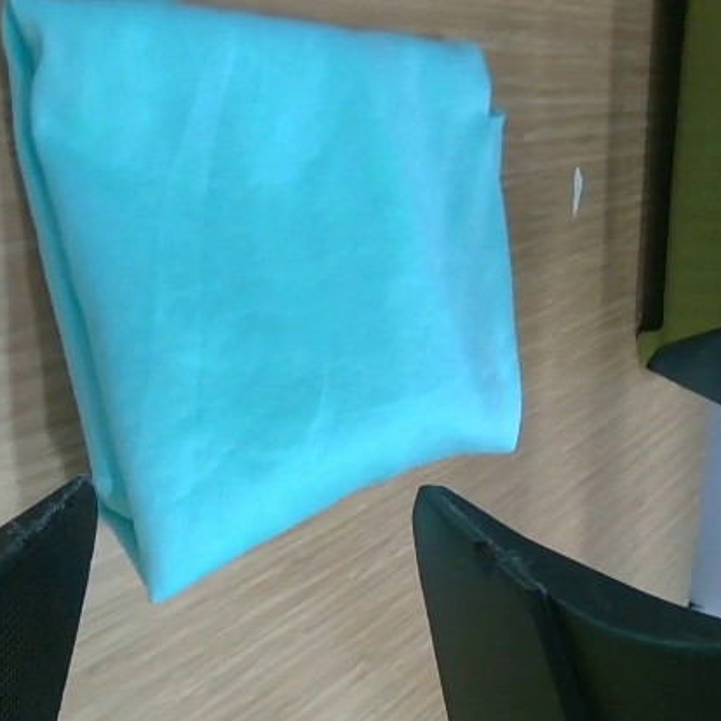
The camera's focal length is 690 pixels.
[INFO] tool tip to the teal cloth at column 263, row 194: 12.6 cm
